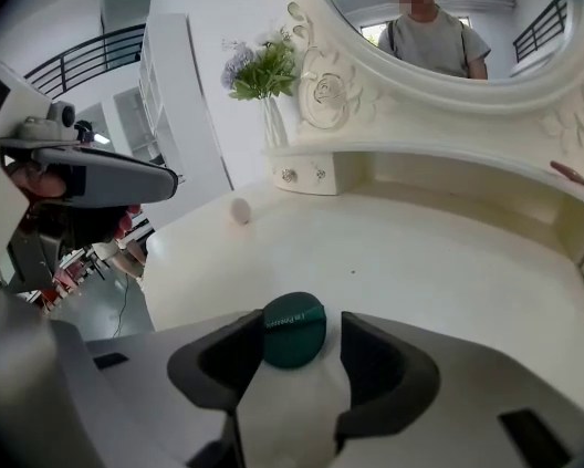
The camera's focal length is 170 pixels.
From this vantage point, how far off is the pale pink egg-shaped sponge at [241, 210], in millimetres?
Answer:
253 mm
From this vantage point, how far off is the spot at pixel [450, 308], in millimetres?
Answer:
87 mm
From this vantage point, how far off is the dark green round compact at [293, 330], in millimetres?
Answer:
98 mm
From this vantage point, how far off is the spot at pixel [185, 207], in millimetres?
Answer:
957 mm
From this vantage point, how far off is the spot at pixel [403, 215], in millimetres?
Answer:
192 mm
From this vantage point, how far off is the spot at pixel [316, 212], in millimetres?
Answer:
243 mm
